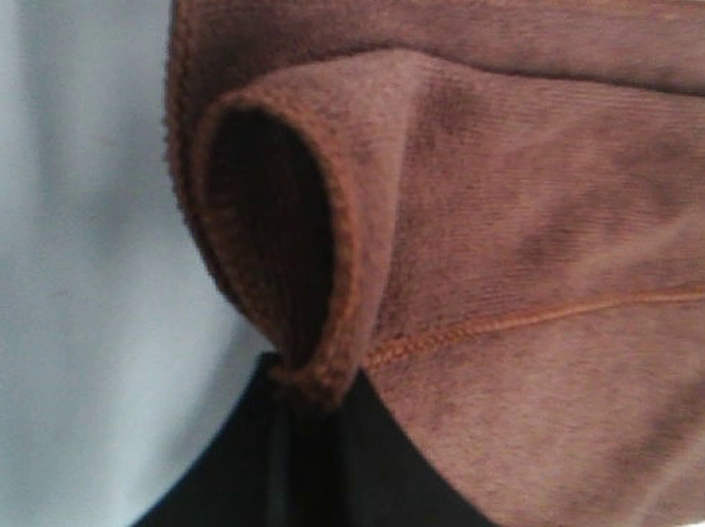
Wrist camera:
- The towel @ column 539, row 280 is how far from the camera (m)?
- 0.189 metres.
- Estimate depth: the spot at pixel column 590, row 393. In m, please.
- 0.208 metres.
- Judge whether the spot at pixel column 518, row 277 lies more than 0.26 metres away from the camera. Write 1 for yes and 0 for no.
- 0
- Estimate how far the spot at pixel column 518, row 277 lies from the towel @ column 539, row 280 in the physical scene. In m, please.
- 0.007 metres.
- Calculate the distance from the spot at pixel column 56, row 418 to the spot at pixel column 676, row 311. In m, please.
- 0.172 metres.
